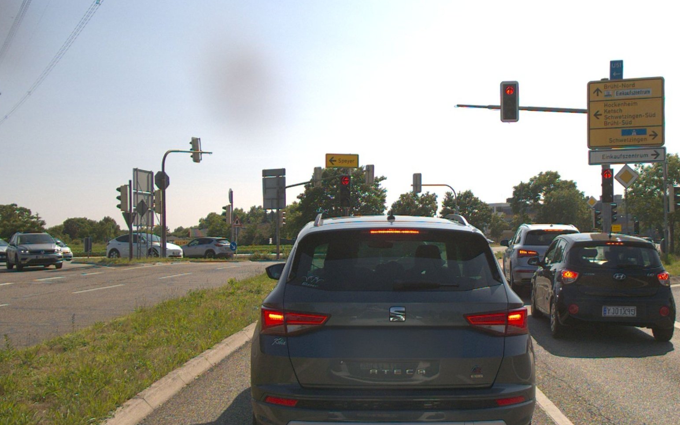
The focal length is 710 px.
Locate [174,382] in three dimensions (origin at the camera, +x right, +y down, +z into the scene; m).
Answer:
(-1.57, 1.54, 6.78)

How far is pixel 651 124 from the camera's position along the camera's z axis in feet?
77.8

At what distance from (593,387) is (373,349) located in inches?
145

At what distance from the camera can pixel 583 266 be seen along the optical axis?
32.4 feet

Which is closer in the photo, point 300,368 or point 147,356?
point 300,368

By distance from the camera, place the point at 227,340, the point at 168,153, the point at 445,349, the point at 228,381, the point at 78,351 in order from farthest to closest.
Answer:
the point at 168,153, the point at 227,340, the point at 78,351, the point at 228,381, the point at 445,349

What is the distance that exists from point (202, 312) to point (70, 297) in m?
6.19

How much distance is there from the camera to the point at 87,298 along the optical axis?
52.0 ft

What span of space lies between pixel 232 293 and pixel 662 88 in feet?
54.6

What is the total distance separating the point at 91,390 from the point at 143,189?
30.3 metres

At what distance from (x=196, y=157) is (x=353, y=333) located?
3786cm

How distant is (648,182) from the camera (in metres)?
64.6

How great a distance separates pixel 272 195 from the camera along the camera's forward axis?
5291 cm

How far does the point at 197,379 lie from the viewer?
722 centimetres

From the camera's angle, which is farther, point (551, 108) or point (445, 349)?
point (551, 108)

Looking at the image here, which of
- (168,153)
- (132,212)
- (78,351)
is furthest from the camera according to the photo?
(168,153)

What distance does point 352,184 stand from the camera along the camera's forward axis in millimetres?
67862

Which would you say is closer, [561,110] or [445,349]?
[445,349]

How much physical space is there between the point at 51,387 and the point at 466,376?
3822 millimetres

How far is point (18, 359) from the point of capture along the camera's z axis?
749cm

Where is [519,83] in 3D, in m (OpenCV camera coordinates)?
(6.30, -4.32, 24.82)

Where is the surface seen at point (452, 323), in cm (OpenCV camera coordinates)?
(63, 59, 396)

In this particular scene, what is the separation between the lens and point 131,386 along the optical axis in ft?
20.1
